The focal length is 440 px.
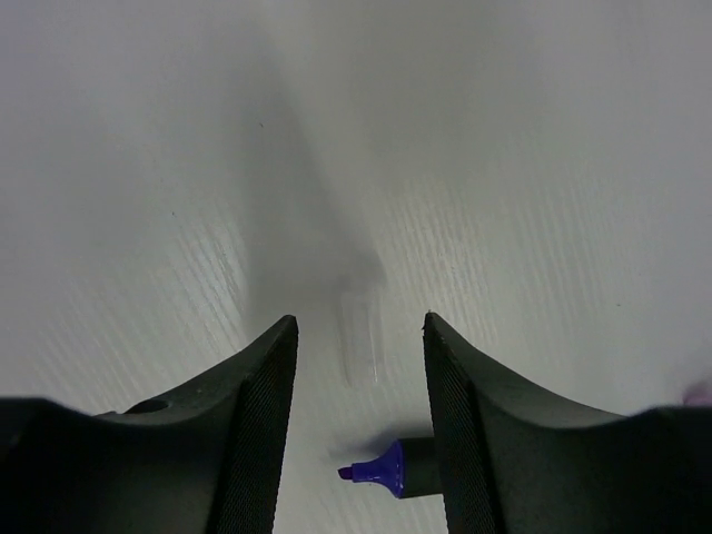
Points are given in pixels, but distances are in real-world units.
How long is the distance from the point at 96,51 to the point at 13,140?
40 mm

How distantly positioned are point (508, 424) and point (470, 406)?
0.82 inches

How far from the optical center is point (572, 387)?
0.200 meters

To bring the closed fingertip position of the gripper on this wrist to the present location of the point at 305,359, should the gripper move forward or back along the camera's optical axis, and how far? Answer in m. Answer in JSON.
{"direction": "forward", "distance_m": 0.028}

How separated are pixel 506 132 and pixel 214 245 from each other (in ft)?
0.385

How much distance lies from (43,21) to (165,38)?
0.036 metres

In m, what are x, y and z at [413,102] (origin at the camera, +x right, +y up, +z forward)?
(0.018, 0.060, 0.157)

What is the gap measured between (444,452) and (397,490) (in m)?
0.090

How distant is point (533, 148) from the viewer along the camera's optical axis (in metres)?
0.167

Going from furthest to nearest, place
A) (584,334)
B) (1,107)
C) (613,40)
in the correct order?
(584,334) > (613,40) > (1,107)

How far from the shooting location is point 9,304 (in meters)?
0.155

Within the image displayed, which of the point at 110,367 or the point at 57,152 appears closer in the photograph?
the point at 57,152

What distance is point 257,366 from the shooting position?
0.098 metres

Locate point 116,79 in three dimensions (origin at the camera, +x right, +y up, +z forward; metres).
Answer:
(-0.081, 0.062, 0.141)

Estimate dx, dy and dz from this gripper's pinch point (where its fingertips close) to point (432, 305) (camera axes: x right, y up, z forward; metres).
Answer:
(0.030, 0.004, 0.030)

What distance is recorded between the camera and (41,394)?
0.166 meters

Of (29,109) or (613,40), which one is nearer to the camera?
(29,109)

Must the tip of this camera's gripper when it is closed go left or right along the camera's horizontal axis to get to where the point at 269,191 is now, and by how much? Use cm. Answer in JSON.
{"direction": "left", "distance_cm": 3.2}

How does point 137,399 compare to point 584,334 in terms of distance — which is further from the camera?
point 584,334

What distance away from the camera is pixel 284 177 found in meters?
0.157

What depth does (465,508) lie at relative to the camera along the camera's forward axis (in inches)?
3.38

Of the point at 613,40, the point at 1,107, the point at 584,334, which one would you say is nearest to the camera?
the point at 1,107

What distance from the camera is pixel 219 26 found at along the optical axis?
0.464ft

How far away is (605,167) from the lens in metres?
0.174

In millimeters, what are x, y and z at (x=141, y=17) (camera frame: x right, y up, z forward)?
(-71, 81, 138)

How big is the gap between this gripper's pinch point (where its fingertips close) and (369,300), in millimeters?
26
